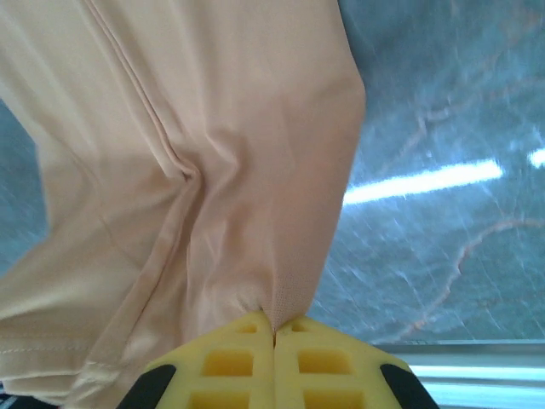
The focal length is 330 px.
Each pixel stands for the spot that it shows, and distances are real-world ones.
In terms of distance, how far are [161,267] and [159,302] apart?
2.1 cm

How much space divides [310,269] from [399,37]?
0.336 ft

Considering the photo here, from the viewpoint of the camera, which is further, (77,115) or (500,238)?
(77,115)

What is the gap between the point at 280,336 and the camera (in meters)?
0.075

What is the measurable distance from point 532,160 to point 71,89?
0.244 m

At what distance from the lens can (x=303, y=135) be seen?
6.15 inches

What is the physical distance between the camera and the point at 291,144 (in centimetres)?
16.2

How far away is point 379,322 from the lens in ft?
0.696

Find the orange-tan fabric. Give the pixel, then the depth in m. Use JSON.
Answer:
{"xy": [196, 170], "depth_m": 0.193}

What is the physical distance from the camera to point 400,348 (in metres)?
0.218

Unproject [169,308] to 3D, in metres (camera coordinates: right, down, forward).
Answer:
(-0.065, 0.065, 0.201)

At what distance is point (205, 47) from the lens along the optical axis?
15.8 centimetres

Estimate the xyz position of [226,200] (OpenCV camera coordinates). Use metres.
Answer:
(-0.027, -0.001, 0.184)

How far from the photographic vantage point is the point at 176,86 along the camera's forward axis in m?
0.174

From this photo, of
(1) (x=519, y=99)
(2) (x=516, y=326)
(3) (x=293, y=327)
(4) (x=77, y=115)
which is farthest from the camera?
(4) (x=77, y=115)

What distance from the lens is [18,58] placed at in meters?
0.196

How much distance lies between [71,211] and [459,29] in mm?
247

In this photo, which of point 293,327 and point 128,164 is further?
point 128,164
